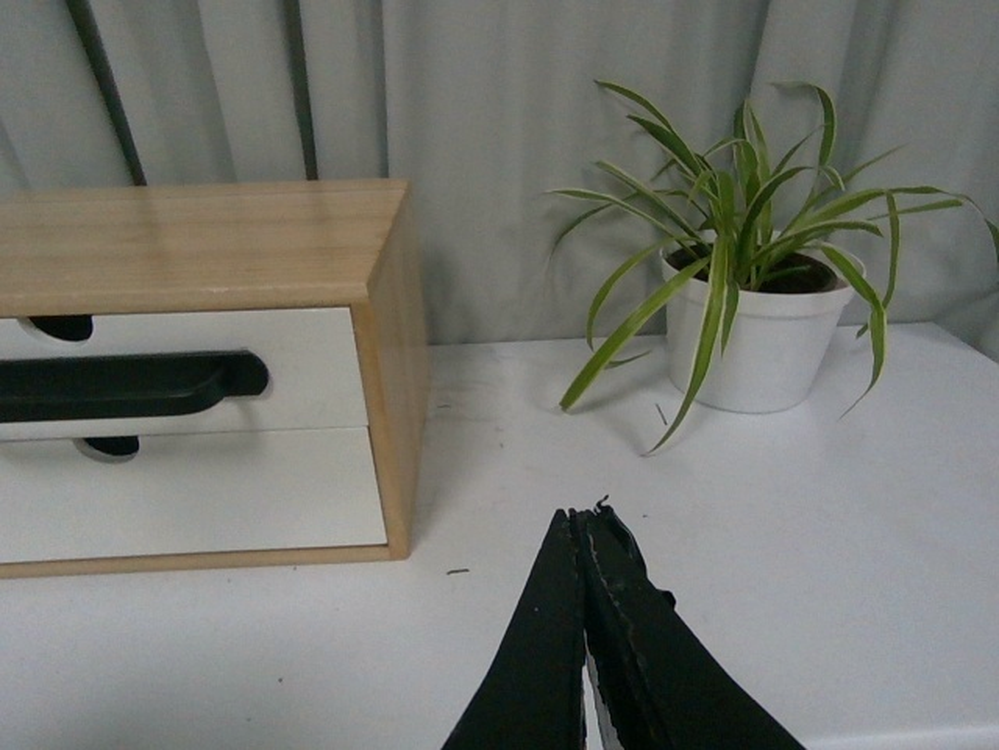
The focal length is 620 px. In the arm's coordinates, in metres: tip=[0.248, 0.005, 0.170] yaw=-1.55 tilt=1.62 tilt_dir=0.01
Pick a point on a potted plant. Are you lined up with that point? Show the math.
Potted plant: at (737, 297)
Going straight down, the gripper lands: below the image
Gap right in the image: about 0.180 m
Gap up in the image: about 0.393 m
Image right, in the arm's axes = (cos(yaw), sin(yaw)) = (cos(-1.55), sin(-1.55)) = (0.021, -1.000)
Image up, in the arm's axes = (-sin(yaw), cos(yaw)) = (1.000, 0.021)
Move = gap right * image right + gap up * image up = 0.180 * (0.021, -1.000) + 0.393 * (1.000, 0.021) = (0.397, -0.172) m
Goal = tip + move = (0.248, 0.005) + (0.397, -0.172) = (0.645, -0.167) m
Distance to move = sqrt(0.397^2 + (-0.172)^2) = 0.433 m
Lined up (within 0.02 m)? 0.433 >= 0.02, so no
